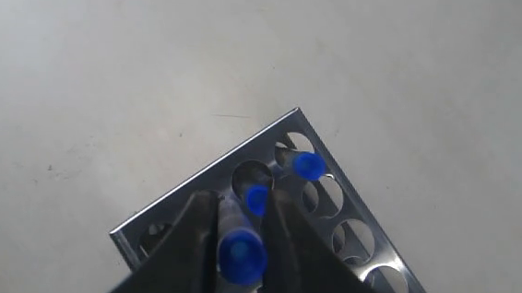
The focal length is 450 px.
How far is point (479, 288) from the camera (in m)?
0.308
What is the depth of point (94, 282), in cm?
26.9
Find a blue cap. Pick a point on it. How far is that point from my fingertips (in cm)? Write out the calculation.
Where the fingertips would meet: at (241, 224), depth ≈ 12.0 cm
Blue cap: at (307, 164), depth ≈ 18.8 cm
Ahead = object depth − fingertip depth = 18.8 − 12.0 = 6.8 cm
Right of the fingertips ≈ 2.7 cm
Down from the fingertips ≈ -0.7 cm
Distance = √(ahead² + right² + down²) = √(6.8² + 2.7² + (-0.7)²) = 7.3 cm
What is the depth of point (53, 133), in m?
0.281
